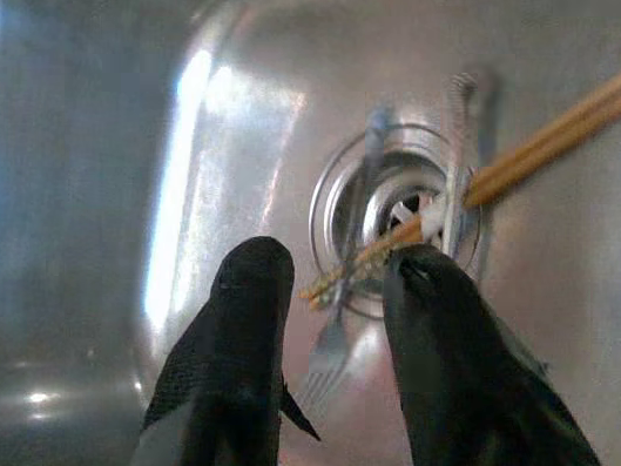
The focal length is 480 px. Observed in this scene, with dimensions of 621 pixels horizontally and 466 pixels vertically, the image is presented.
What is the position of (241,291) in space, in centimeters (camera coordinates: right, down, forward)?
(-1.1, 1.0, 7.7)

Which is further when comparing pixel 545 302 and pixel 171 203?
pixel 171 203

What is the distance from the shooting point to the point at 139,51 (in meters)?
0.315

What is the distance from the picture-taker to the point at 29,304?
0.965 feet

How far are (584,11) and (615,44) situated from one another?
2.2 centimetres

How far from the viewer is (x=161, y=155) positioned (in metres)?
0.344

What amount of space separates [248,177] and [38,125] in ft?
0.447

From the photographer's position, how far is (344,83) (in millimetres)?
295

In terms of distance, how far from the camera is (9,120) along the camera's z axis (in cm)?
27.3

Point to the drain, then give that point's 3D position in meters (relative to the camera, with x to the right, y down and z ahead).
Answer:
(395, 210), at (0.048, -0.012, 0.270)

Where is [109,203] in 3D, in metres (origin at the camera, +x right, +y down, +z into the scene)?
(-0.139, -0.020, 0.323)

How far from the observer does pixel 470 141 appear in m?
0.245

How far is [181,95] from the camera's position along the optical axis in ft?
1.129

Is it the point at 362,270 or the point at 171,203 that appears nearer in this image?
the point at 362,270

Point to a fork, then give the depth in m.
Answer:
[337,328], 0.279 m

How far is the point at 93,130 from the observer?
12.07 inches

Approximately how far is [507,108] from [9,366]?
0.317 meters

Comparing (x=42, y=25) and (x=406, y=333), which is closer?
(x=406, y=333)

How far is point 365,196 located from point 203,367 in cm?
22.8
